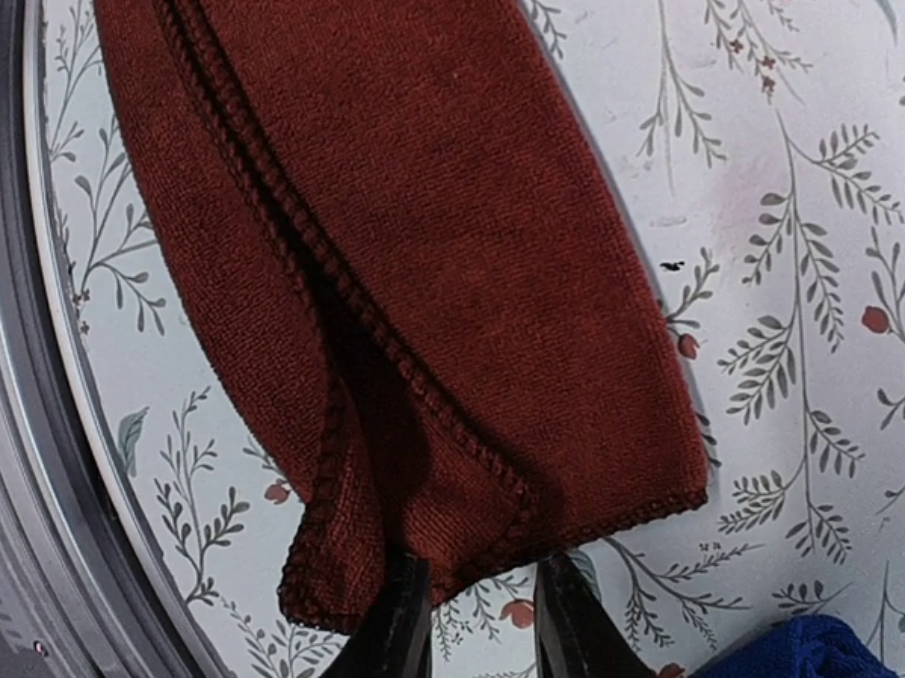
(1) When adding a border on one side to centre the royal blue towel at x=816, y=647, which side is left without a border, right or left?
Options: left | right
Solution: left
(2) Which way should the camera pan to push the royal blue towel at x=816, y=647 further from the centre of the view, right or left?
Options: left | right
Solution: left
